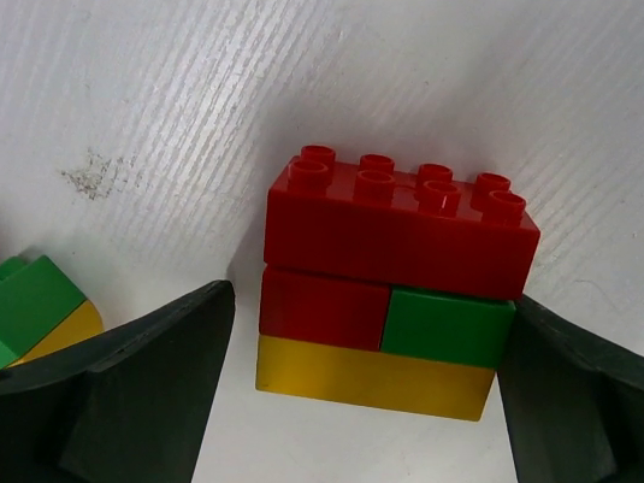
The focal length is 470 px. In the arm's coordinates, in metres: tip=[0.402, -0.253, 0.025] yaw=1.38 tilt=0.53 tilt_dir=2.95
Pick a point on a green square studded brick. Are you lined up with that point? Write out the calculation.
Green square studded brick: pixel (429, 325)
Where the gripper would land: (356, 293)
Gap right in the picture ~ 0.019 m
Gap up in the picture ~ 0.005 m, after correcting for the viewing angle (in raw pixels, the point is below the landing spot)
Picture right, in the arm's axes = (cos(yaw), sin(yaw)) = (cos(1.38), sin(1.38)) = (0.190, 0.982)
Picture up, in the arm's axes = (-sin(yaw), cos(yaw)) = (-0.982, 0.190)
Move = gap right * picture right + gap up * picture up = 0.019 * (0.190, 0.982) + 0.005 * (-0.982, 0.190) = (-0.001, 0.020) m
Goal = tip + move = (0.402, -0.253) + (-0.001, 0.020) = (0.401, -0.233) m
Length of the move = sqrt((-0.001)**2 + 0.020**2) = 0.02002 m
Lined up (within 0.02 m)? 0.02002 >= 0.02, so no
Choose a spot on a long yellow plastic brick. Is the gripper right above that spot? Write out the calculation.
Long yellow plastic brick: pixel (291, 367)
Where the gripper would land: (356, 293)
Gap right in the picture ~ -0.017 m
Gap up in the picture ~ -0.010 m
Picture right, in the arm's axes = (cos(yaw), sin(yaw)) = (cos(1.38), sin(1.38)) = (0.190, 0.982)
Picture up, in the arm's axes = (-sin(yaw), cos(yaw)) = (-0.982, 0.190)
Move = gap right * picture right + gap up * picture up = -0.017 * (0.190, 0.982) + (-0.010) * (-0.982, 0.190) = (0.007, -0.019) m
Goal = tip + move = (0.402, -0.253) + (0.007, -0.019) = (0.409, -0.272) m
Length of the move = sqrt(0.007**2 + (-0.019)**2) = 0.02025 m
Lined up (within 0.02 m)? 0.02025 >= 0.02, so no
